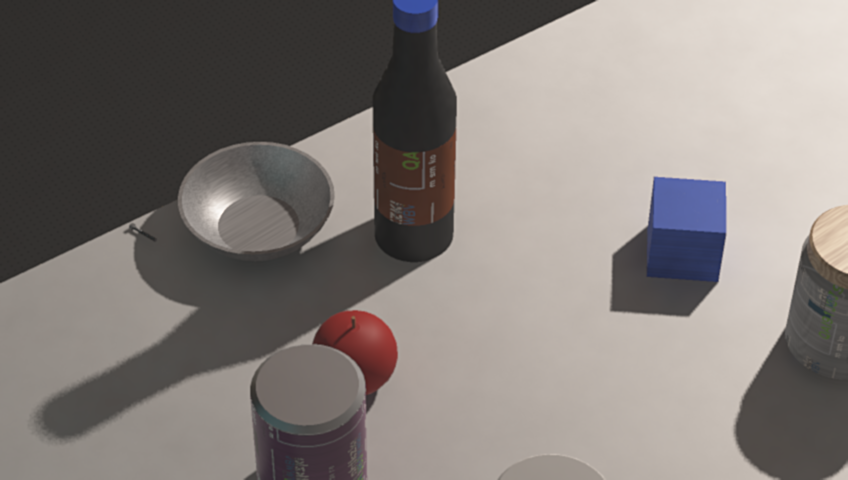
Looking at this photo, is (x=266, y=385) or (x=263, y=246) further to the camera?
(x=263, y=246)

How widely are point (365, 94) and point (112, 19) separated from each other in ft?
1.21

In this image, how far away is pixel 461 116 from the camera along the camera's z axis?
1668 mm

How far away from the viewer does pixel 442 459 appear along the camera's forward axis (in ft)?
4.71

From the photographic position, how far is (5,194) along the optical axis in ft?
8.45

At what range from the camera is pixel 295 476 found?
4.431 feet

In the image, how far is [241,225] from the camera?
157.9 centimetres

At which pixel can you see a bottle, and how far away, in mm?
(414, 141), 1468 mm

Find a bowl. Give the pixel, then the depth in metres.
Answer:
[256, 200], 1.597 metres

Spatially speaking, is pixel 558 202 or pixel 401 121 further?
pixel 558 202

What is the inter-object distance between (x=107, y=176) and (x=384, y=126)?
3.890 feet

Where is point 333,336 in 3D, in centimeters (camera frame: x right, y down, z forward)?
(-6.2, 6.6, 144.1)

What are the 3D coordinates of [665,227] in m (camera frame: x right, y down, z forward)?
(0.175, -0.009, 1.513)

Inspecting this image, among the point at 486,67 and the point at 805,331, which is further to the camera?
the point at 486,67

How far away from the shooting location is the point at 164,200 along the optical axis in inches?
101.19

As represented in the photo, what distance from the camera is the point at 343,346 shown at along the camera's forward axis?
143.6 cm

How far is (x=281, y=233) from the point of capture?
1574 mm

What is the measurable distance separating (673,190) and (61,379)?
46.4 cm

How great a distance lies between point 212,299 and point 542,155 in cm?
29.0
